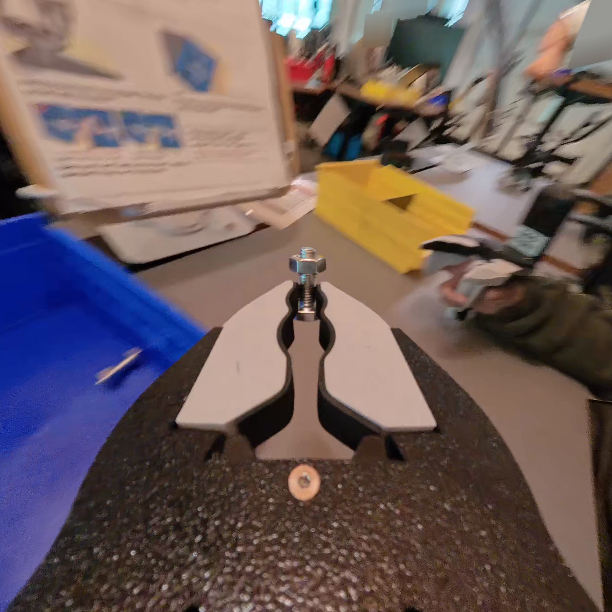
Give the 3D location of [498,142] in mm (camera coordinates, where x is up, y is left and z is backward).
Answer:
(2495, -2932, -3907)

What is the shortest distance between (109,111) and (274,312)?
31.9cm

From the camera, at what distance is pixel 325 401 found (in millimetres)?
70

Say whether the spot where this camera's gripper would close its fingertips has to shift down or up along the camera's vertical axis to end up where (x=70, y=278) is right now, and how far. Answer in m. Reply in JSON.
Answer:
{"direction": "up", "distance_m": 0.021}

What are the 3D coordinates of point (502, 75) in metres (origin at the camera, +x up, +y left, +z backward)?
(0.934, -0.793, -1.038)

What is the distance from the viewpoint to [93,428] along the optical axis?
0.225m

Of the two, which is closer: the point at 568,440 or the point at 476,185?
the point at 568,440

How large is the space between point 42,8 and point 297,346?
39.5 cm

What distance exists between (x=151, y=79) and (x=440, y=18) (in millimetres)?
6931

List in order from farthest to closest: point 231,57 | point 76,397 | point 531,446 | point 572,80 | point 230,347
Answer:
point 572,80
point 231,57
point 531,446
point 76,397
point 230,347

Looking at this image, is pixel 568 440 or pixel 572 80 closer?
pixel 568 440

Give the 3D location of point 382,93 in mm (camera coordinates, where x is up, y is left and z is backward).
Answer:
(2319, -840, -2803)

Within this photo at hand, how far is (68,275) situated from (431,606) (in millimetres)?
391

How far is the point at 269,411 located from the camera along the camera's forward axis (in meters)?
0.068

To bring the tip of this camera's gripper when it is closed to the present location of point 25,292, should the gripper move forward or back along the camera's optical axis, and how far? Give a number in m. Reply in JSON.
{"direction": "forward", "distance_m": 0.127}

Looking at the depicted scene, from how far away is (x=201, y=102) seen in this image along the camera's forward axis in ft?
1.048

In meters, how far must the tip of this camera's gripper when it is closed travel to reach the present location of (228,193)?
0.282

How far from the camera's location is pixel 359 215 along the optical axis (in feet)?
1.704

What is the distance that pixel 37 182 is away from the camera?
0.243 metres

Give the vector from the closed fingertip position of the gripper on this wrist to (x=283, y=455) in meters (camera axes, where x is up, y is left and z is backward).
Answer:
(-0.151, 0.021, -0.098)

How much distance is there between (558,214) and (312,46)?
5304 mm

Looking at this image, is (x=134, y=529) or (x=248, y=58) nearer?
(x=134, y=529)

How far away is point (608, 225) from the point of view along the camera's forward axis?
2.648ft

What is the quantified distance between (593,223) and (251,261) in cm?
109.7

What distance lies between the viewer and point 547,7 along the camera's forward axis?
4112 millimetres

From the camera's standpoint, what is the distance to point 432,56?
474.6 cm

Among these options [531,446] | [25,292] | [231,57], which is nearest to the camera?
[25,292]
